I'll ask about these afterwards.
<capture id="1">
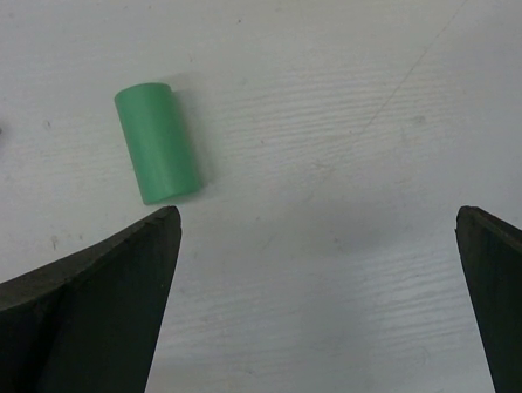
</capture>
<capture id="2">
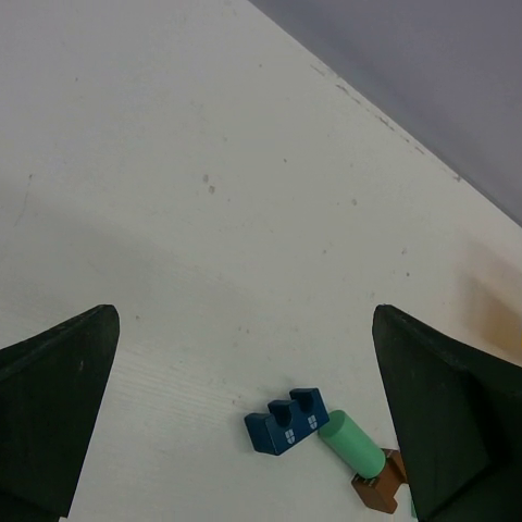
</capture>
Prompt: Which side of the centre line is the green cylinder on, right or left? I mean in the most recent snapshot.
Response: right

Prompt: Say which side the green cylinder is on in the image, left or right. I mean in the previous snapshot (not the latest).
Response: left

